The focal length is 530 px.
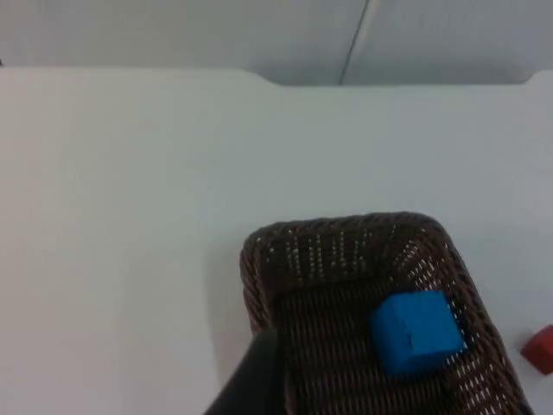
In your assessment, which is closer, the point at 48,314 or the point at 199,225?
the point at 48,314

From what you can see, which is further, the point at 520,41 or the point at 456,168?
the point at 520,41

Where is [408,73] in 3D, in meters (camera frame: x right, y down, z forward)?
(0.171, -0.192, 0.710)

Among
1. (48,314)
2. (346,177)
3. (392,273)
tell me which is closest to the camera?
(48,314)

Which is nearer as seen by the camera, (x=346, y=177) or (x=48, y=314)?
(x=48, y=314)

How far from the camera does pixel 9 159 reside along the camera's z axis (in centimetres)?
50.9

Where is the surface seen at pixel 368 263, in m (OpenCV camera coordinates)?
(0.082, 0.043, 0.493)

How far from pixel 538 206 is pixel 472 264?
132mm

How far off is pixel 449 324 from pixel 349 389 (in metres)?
0.096

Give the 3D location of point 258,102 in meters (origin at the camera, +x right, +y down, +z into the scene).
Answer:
(-0.025, -0.133, 0.615)

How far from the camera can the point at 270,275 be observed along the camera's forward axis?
455 mm

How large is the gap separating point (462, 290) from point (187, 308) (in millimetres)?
234

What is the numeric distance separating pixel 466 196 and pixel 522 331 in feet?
0.521

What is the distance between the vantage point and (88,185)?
0.509 m

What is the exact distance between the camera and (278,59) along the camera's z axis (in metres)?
0.639

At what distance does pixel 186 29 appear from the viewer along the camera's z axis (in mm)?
575

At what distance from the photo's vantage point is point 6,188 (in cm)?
49.1

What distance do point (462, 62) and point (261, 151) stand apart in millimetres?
330

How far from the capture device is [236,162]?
1.834ft

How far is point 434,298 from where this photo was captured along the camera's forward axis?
0.435 m

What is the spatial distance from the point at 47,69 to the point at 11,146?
11.2cm

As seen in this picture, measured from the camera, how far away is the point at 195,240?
49.7 centimetres

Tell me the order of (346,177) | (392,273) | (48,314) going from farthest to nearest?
(346,177), (392,273), (48,314)
